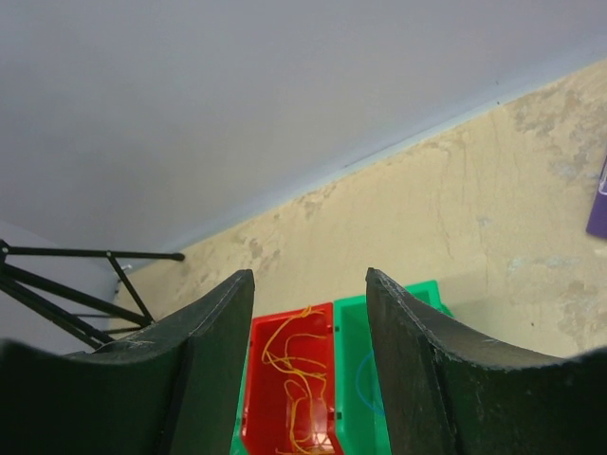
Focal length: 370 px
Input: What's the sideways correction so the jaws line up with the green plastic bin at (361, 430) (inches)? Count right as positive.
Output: 2.1
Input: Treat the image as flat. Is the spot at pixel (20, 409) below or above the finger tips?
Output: below
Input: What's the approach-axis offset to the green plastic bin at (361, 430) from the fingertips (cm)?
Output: 0.7
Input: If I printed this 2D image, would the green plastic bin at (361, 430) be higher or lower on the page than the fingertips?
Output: lower
